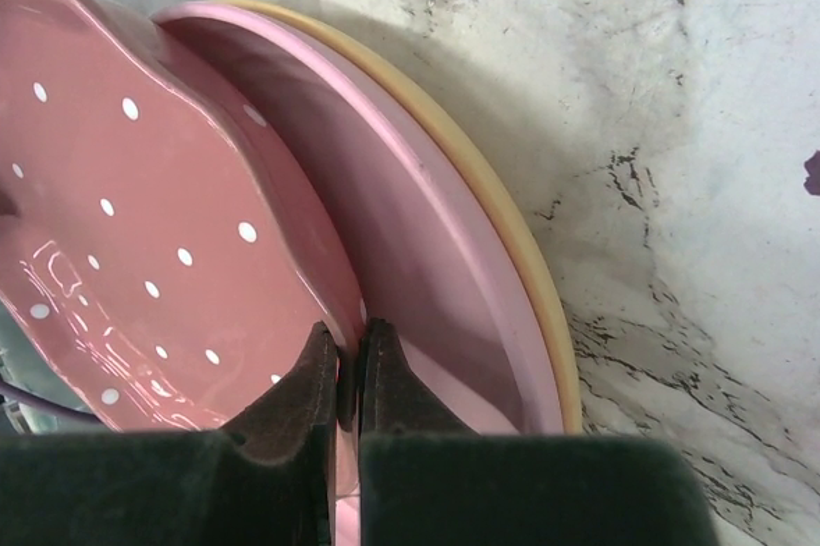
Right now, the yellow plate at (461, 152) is 6 cm from the gripper tips.
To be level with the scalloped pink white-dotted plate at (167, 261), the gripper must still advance 4 cm.
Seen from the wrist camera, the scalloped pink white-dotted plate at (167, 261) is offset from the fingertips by 7 cm left.
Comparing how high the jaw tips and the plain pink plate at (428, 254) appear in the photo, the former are lower.
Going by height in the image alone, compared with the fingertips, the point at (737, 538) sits lower.
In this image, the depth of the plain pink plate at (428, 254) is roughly 13 cm.
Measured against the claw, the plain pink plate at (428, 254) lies right.
